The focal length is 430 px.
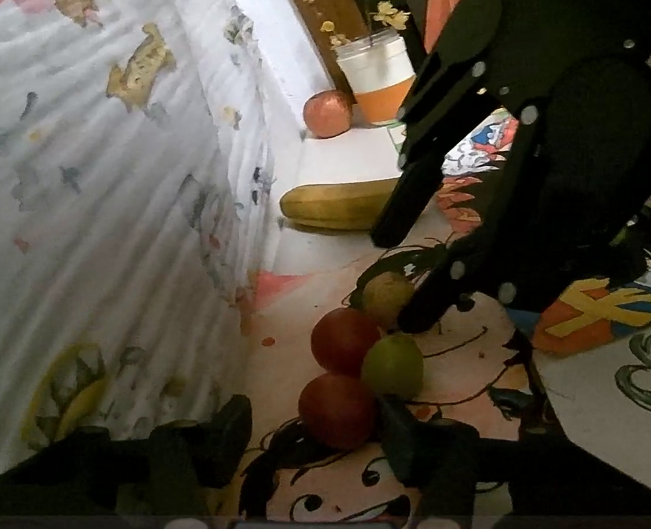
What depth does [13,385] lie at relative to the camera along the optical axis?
0.233 feet

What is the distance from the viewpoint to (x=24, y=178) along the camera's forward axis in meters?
0.09

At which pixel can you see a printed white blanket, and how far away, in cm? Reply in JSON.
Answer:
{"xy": [18, 189], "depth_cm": 8.7}

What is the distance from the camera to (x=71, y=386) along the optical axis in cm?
8.8

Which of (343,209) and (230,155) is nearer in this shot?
(230,155)

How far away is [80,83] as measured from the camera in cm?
11.8

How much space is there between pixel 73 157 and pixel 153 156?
0.146ft

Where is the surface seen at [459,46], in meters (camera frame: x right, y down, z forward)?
(0.058, -0.095, 0.163)

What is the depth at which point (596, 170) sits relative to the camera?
0.10 m

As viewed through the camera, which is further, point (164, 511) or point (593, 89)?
point (593, 89)

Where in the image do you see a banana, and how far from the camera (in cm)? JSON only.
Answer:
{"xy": [337, 206], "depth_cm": 29.1}

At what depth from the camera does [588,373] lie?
0.13 m

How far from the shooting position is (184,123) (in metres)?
0.19

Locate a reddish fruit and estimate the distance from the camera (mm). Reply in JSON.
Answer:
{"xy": [327, 113], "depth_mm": 512}

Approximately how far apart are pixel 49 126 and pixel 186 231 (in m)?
0.07

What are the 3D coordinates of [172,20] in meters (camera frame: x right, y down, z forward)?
(-0.083, -0.139, 0.202)

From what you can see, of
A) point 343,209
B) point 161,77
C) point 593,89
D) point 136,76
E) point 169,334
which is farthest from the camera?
point 343,209

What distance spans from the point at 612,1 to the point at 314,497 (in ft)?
0.65

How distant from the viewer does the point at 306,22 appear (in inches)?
20.20

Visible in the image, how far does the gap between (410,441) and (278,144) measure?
0.39 metres
